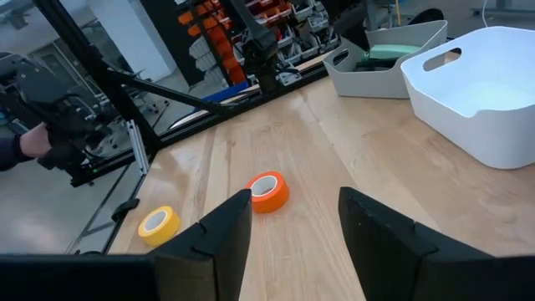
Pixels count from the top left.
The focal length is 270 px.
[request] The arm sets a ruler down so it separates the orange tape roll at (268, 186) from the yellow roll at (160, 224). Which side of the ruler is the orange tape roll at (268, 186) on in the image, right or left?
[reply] right
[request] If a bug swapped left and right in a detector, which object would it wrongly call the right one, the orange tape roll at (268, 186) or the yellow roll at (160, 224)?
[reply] the yellow roll
